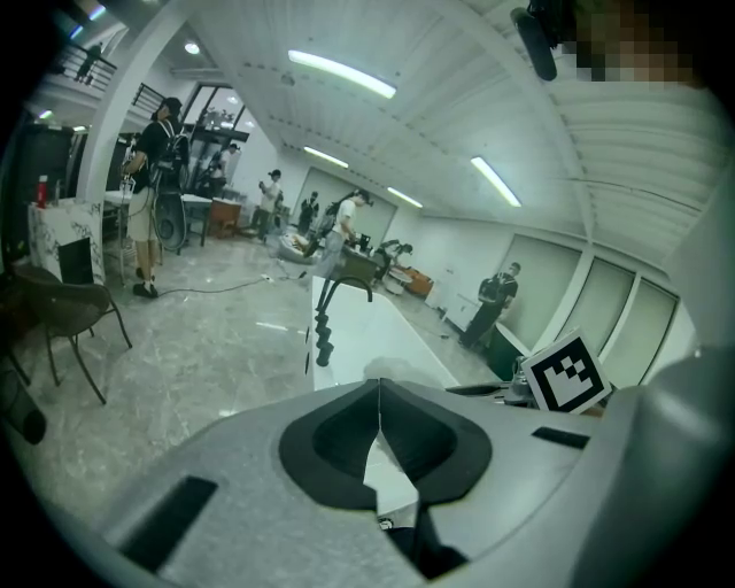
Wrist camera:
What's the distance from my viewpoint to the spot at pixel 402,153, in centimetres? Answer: 283.8cm.
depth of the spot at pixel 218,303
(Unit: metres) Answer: 1.319m.
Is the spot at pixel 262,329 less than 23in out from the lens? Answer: No.
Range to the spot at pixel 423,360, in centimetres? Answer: 103.1cm.
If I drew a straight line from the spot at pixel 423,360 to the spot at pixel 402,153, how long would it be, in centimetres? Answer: 367.8cm.
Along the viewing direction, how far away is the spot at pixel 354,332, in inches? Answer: 62.6in.
